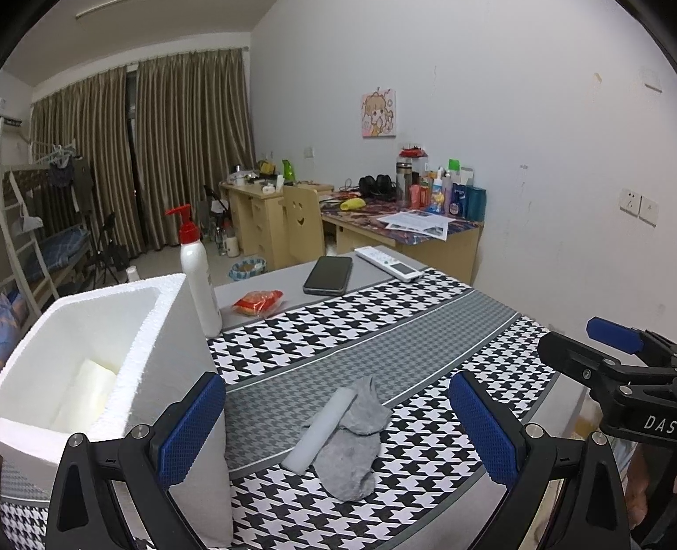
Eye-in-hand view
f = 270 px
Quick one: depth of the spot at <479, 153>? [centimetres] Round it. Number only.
100
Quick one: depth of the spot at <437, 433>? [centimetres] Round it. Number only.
23
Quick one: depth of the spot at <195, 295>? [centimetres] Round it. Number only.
34
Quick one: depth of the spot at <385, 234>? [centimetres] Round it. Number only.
83
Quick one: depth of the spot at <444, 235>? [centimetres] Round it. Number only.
85
